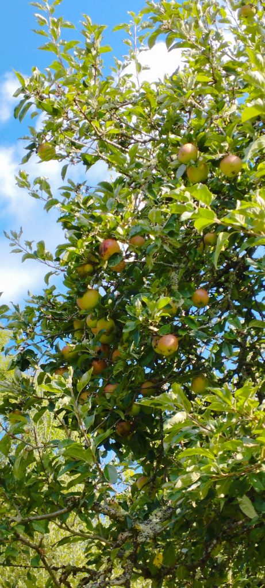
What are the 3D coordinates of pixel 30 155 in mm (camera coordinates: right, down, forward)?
(-551, -748, 2992)

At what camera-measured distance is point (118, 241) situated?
2.51 metres

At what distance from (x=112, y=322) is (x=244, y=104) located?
1.20 m

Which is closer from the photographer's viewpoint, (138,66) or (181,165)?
(181,165)

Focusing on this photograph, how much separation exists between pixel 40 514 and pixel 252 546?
38.5 inches

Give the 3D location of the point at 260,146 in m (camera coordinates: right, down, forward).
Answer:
(0.31, -0.35, 1.33)

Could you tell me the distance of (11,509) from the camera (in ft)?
8.23

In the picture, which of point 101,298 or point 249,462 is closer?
point 249,462

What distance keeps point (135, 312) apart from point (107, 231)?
514mm

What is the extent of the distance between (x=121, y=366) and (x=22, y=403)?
637 mm

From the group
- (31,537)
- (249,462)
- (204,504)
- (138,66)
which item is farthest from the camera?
(138,66)

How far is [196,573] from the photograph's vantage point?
2988 mm

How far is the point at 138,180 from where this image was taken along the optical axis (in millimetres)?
2744

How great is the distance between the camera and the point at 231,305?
2.40m

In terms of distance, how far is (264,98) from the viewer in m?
1.36

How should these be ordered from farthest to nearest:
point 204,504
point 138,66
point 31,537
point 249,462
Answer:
point 138,66, point 31,537, point 204,504, point 249,462

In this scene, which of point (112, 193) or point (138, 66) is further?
point (138, 66)

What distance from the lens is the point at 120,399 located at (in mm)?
2537

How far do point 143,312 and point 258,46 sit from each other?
125 centimetres

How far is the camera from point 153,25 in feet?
9.43

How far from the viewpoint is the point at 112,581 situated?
231 centimetres

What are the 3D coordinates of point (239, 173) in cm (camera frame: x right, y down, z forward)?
(48, -54, 246)

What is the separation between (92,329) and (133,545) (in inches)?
38.2
